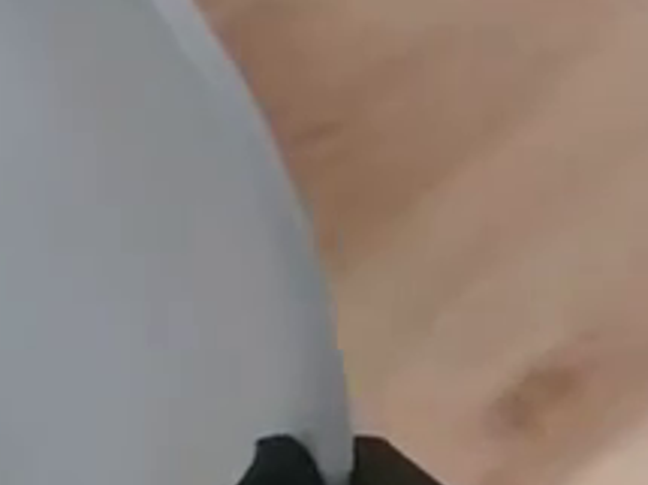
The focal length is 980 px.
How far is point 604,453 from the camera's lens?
0.171m

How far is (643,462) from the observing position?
0.172 metres

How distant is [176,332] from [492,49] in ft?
0.208

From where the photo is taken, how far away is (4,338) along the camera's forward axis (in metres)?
0.150

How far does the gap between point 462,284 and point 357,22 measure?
0.045 m

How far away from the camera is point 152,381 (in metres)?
0.142

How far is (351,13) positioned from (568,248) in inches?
2.01

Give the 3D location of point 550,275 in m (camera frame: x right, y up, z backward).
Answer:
(0.036, -0.006, -0.161)

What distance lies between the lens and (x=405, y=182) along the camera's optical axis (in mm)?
155

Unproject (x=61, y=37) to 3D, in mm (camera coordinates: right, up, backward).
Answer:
(-37, 29, -137)

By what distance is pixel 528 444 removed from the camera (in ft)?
0.553

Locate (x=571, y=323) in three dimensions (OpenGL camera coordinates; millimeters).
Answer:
(40, -14, -164)

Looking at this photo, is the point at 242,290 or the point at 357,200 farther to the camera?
the point at 357,200

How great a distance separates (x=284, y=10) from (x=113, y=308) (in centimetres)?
5.1

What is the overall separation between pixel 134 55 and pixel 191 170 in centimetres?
1.8

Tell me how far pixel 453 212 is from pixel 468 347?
0.023 metres

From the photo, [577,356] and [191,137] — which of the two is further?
[577,356]

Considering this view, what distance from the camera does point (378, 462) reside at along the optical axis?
10.0cm

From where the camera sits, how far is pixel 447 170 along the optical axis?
0.155 m

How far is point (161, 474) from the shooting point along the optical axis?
0.464ft

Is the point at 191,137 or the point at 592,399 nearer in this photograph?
the point at 191,137
